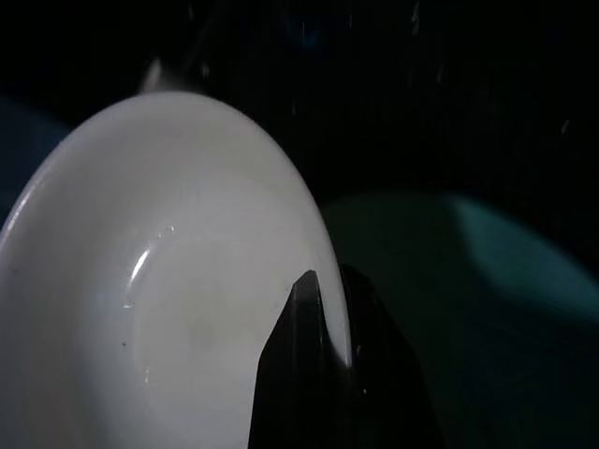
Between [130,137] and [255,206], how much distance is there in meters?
0.049

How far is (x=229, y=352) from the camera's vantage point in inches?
5.14

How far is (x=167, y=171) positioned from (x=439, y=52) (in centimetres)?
15.6

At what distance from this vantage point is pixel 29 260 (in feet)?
0.490

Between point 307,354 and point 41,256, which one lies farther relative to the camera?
point 41,256

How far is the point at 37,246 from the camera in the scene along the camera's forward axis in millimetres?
149

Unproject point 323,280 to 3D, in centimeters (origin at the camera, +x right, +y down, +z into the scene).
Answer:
(0.4, 1.2, 7.8)

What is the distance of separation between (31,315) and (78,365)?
0.027 metres

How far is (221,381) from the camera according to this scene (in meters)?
0.130

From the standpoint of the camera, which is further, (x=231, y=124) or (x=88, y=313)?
(x=88, y=313)

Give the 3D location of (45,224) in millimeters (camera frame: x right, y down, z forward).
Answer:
(-101, 0, 147)

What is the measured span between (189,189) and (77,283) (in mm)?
68

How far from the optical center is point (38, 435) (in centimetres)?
14.2

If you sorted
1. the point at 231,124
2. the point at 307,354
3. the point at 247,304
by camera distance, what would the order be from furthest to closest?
the point at 247,304, the point at 231,124, the point at 307,354

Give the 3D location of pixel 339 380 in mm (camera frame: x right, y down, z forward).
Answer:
(7, 29, 69)

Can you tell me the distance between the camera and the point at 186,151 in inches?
4.82

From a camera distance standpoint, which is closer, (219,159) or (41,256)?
(219,159)

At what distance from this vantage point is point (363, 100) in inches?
9.31

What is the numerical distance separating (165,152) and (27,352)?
0.102 metres

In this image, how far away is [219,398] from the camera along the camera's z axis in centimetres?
12.9

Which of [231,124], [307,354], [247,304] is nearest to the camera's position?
[307,354]

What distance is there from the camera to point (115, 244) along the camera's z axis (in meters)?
0.155
